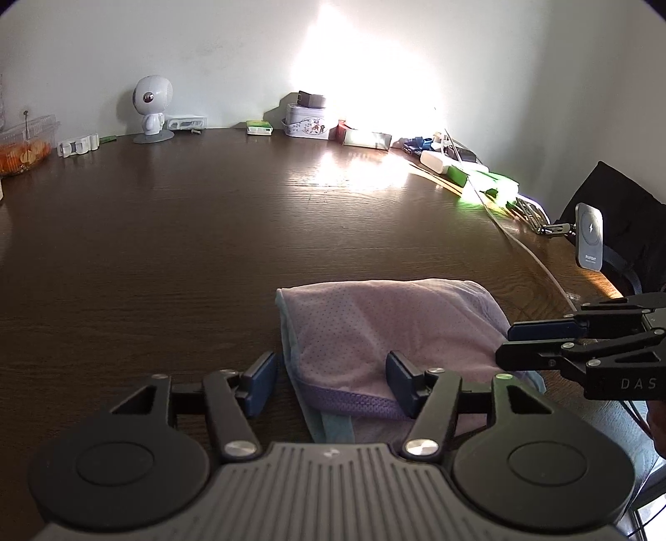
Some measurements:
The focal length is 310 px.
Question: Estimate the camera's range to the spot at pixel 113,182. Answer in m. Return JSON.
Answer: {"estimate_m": 0.335}

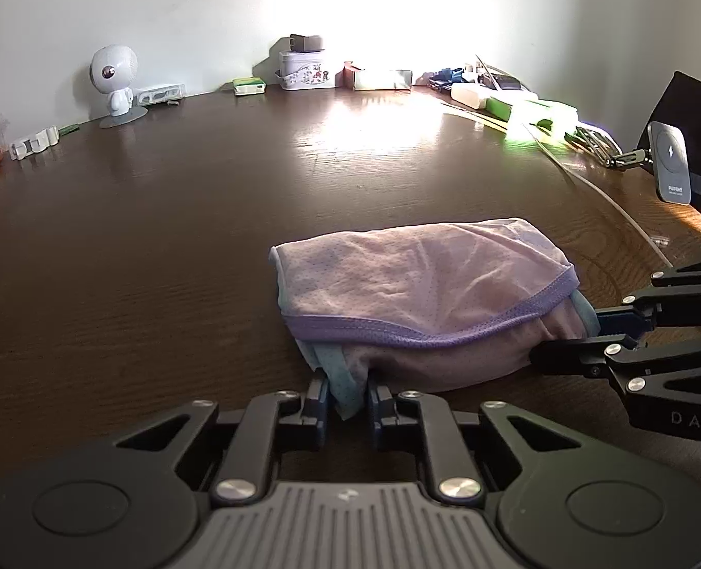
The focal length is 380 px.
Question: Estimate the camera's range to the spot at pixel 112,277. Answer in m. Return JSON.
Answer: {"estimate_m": 0.229}

